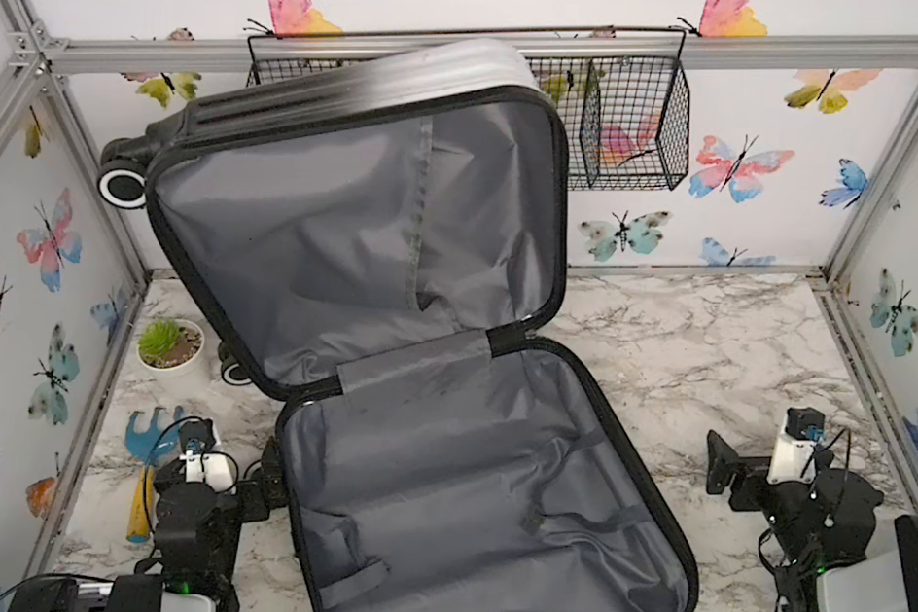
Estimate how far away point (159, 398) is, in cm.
107.1
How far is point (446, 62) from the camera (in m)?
0.71
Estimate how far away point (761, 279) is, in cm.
122.6
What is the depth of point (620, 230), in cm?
121.6
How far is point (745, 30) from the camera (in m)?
0.95
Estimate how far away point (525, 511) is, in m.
0.95
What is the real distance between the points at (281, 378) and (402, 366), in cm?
15.7
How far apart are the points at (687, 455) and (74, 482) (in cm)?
86.5
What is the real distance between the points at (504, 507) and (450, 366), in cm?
19.5
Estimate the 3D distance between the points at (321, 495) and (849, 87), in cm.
91.0
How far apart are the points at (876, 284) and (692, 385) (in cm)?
36.1
